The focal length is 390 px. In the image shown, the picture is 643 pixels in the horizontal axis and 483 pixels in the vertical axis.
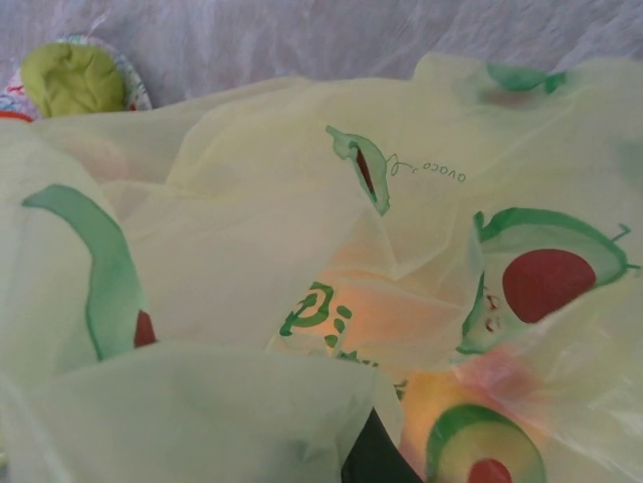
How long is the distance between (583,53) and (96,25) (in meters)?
0.390

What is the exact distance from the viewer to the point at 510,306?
0.189m

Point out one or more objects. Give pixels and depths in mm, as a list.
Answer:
- green pear (71, 78): 283 mm
- round patterned plate (141, 93): 312 mm

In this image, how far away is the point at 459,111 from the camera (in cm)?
21.4

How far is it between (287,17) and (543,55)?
0.166 meters

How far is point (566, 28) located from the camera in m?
0.202

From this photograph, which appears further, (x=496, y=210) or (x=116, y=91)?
(x=116, y=91)

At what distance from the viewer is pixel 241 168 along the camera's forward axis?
250 millimetres

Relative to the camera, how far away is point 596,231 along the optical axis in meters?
0.180

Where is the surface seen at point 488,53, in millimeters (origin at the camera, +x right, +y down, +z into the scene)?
(91, -105, 217)

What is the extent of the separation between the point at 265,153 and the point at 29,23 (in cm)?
35.1

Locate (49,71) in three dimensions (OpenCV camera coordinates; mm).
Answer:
(-195, -120, 275)

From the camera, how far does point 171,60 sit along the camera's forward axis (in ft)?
1.038

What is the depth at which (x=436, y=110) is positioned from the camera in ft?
0.720

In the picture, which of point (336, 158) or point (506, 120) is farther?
point (336, 158)

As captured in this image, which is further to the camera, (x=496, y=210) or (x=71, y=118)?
(x=71, y=118)

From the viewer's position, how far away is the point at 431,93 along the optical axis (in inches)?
8.73

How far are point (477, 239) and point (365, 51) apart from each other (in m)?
0.138
